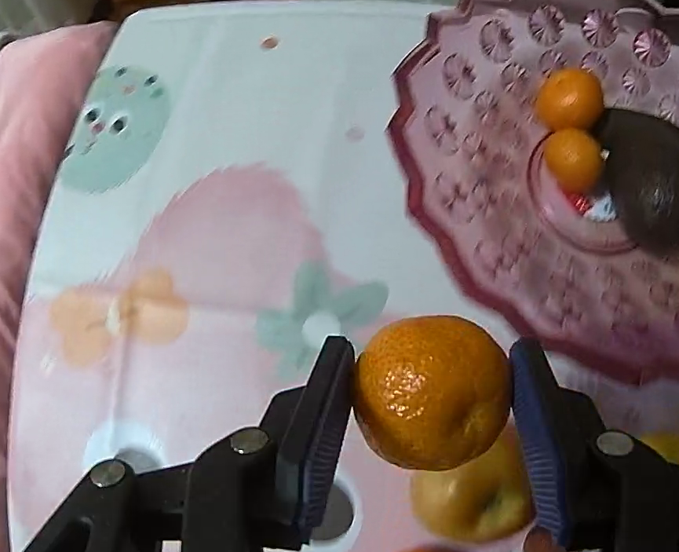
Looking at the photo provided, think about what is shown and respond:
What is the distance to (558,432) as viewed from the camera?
0.076m

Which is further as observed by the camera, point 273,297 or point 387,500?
point 273,297

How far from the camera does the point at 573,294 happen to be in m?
0.237

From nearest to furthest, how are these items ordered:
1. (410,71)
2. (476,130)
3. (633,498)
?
(633,498) → (410,71) → (476,130)

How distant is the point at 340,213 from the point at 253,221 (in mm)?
55

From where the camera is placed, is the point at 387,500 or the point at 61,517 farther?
the point at 387,500

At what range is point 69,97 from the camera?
534mm

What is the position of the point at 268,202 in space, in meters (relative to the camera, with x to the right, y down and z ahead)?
(-0.045, -0.045, 0.301)

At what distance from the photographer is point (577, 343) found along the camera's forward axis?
194 millimetres

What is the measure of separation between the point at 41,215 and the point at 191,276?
14.17 inches

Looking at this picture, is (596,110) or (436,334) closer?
(436,334)

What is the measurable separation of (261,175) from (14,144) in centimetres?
43.2

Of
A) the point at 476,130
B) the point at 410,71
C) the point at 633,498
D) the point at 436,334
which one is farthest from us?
the point at 476,130

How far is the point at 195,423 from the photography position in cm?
26.6

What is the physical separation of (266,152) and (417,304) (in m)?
0.140

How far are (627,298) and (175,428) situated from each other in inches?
10.72

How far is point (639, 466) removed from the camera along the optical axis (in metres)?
0.064

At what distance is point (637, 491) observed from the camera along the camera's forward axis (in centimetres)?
5.9

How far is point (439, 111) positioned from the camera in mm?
252

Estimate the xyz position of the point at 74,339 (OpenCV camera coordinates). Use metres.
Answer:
(-0.179, 0.045, 0.288)

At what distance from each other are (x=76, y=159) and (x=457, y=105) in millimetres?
284

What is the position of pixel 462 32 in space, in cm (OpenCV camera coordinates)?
(7.1, -14.8, 26.0)

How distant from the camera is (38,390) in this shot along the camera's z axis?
11.06 inches
